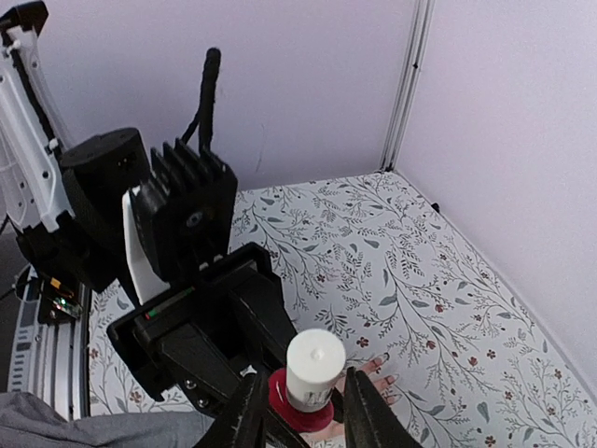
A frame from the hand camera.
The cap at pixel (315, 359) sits 7.5 cm from the camera.
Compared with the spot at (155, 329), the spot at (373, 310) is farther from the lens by 33.3 cm.
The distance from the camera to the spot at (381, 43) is 62.0 cm.
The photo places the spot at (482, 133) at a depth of 54.2 cm.
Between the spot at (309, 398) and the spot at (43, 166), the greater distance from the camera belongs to the spot at (43, 166).
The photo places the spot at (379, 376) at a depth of 37.8 cm.
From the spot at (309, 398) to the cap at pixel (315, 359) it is 2.0 cm.
